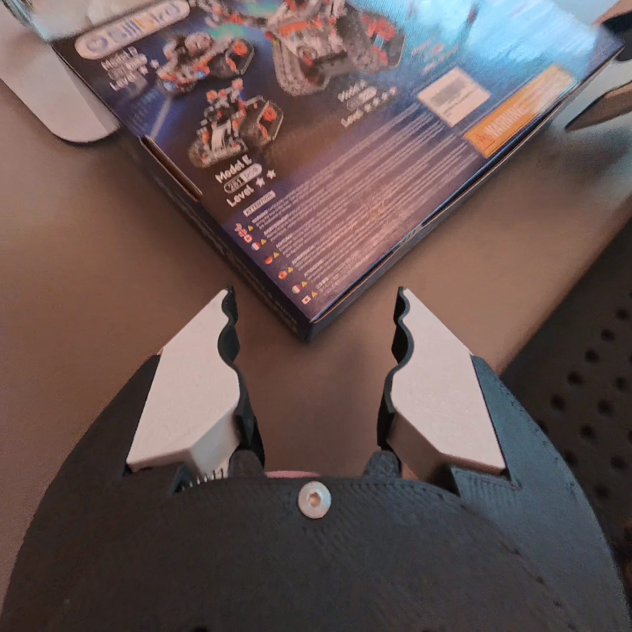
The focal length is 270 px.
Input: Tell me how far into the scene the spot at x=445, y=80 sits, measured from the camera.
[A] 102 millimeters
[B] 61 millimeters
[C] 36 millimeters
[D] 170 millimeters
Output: [D] 170 millimeters
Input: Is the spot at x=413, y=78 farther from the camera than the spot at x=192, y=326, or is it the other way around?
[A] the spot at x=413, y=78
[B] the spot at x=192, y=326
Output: [A] the spot at x=413, y=78
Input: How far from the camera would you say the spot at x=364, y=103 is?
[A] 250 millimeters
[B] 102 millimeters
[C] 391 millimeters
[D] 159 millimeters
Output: [D] 159 millimeters
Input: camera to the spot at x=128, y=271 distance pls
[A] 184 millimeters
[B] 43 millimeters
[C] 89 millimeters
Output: [A] 184 millimeters
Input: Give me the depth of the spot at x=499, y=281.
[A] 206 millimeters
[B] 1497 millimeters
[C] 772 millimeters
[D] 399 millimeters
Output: [A] 206 millimeters
